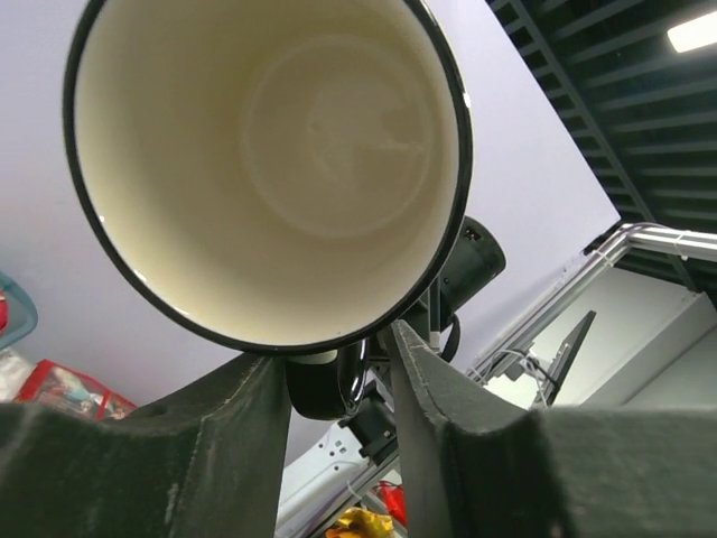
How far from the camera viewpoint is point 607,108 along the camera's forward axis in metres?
2.437

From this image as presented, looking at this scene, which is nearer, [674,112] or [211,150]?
[211,150]

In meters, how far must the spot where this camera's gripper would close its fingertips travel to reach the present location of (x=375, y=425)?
0.459

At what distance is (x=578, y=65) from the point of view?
236.7 centimetres

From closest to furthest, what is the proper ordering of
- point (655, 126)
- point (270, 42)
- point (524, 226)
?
point (270, 42) → point (524, 226) → point (655, 126)

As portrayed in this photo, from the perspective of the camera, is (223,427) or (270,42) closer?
(223,427)

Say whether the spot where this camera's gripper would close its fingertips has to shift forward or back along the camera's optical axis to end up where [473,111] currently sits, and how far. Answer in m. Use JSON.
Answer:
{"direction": "forward", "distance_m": 0.602}

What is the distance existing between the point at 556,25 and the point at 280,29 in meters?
2.692

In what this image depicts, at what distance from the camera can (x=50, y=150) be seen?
2.207ft

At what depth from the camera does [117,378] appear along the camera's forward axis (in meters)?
0.757

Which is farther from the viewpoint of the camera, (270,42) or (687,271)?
(687,271)

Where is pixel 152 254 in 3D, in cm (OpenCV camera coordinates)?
(-5.2, -0.5, 10.9)

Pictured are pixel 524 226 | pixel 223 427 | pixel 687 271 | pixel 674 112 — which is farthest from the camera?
pixel 687 271

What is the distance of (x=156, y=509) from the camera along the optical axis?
55mm

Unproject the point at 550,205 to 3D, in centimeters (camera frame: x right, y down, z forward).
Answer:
(35.7, -13.0, 82.5)

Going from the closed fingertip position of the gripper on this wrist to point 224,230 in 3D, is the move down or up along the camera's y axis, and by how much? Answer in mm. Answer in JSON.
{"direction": "up", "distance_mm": 32}

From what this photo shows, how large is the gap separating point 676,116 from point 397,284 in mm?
2643

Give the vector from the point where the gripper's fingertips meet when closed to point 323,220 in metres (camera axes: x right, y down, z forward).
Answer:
(-0.007, -0.038, 0.007)

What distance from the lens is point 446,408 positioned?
0.076 metres

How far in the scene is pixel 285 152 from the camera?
0.501 ft

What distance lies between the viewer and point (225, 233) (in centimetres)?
13.4

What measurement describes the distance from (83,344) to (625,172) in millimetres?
2925

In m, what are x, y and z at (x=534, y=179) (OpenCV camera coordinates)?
(0.320, -0.174, 0.805)

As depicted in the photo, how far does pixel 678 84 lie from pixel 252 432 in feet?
8.420

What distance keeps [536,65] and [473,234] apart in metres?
2.690

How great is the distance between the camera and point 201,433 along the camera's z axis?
62mm
